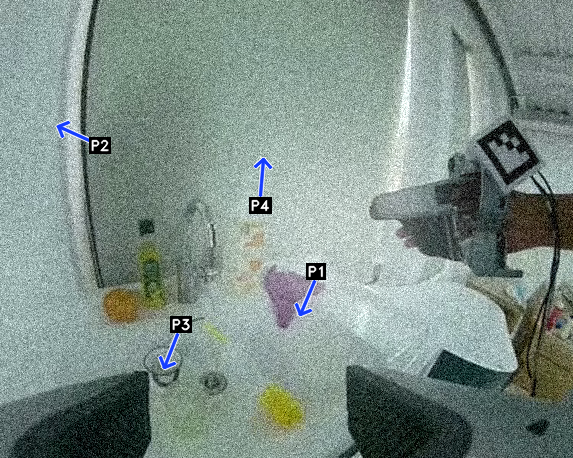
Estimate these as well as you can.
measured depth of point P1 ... 0.61 m.
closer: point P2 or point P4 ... Point P2.
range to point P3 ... 0.36 m.
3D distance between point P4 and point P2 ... 0.54 m.
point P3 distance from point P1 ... 0.38 m.
